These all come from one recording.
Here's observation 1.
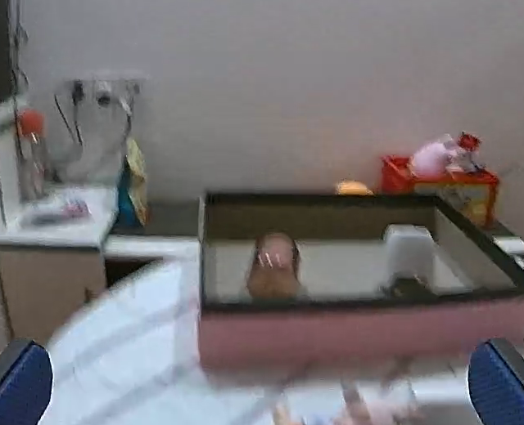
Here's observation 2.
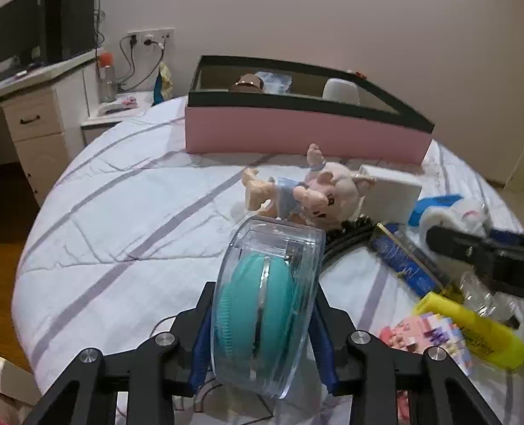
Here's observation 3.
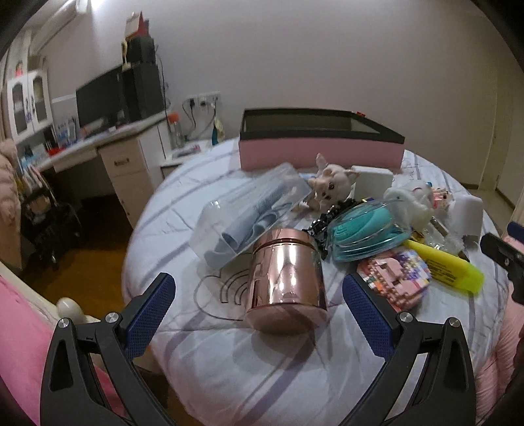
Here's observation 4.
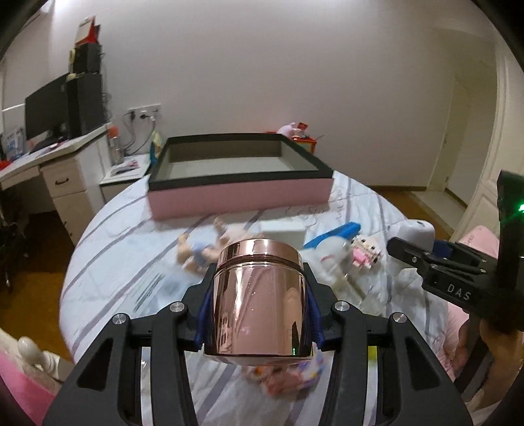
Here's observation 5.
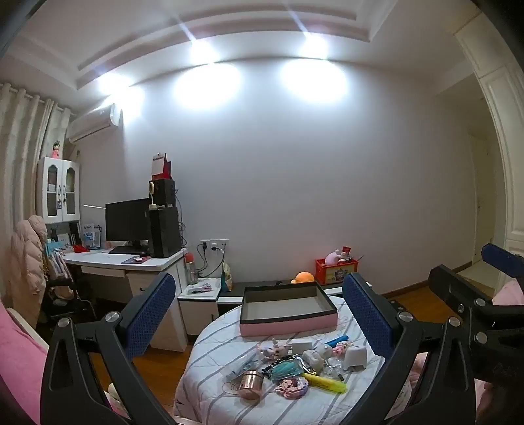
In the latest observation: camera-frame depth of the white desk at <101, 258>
Approximately 50.4 inches
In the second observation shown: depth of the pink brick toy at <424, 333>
Approximately 3.9 inches
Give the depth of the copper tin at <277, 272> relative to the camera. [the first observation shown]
Approximately 16.8 inches
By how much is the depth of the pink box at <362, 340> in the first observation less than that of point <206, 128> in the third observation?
37.3 inches
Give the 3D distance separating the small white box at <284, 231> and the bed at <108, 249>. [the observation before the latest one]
Approximately 8.5 inches
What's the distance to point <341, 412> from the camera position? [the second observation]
Approximately 3.4 inches
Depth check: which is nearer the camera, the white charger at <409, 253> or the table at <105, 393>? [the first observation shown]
The table
